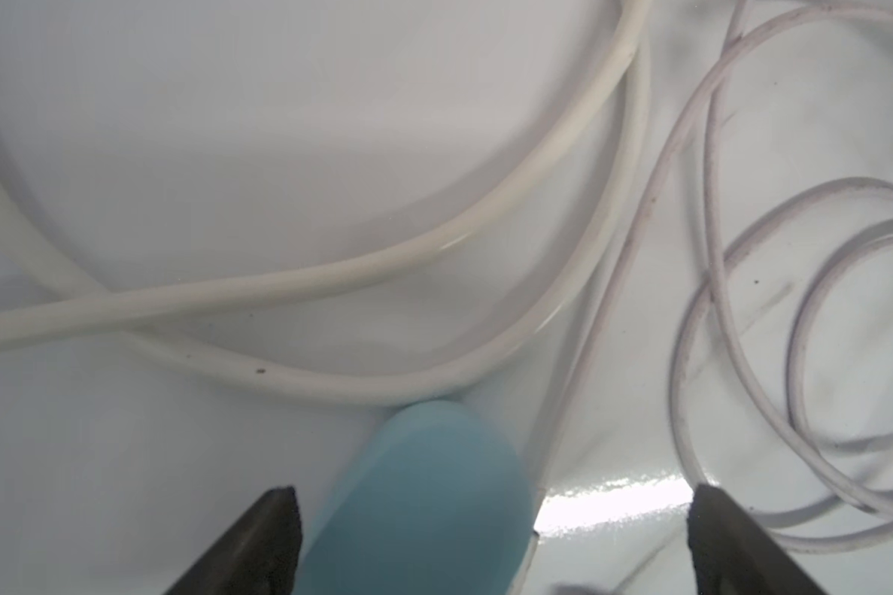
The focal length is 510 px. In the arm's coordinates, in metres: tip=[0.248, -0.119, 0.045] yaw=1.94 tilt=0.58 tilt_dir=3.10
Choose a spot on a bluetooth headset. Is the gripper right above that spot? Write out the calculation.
Bluetooth headset: pixel (407, 544)
Spot straight below the gripper: (490, 505)
Gap right in the image ≈ -0.016 m
Gap up in the image ≈ -0.003 m
Image right, in the arm's axes = (cos(yaw), sin(yaw)) = (cos(1.94), sin(1.94)) = (-0.361, 0.933)
Image up, in the arm's axes = (-sin(yaw), cos(yaw)) = (-0.933, -0.361)
Move = gap right * image right + gap up * image up = -0.016 * (-0.361, 0.933) + (-0.003) * (-0.933, -0.361) = (0.009, -0.014) m
Target = tip + move = (0.248, -0.119) + (0.009, -0.014) = (0.257, -0.133) m
Length of the move = sqrt(0.009^2 + (-0.014)^2) = 0.017 m
Lined up (within 0.02 m)? 0.017 < 0.02, so yes
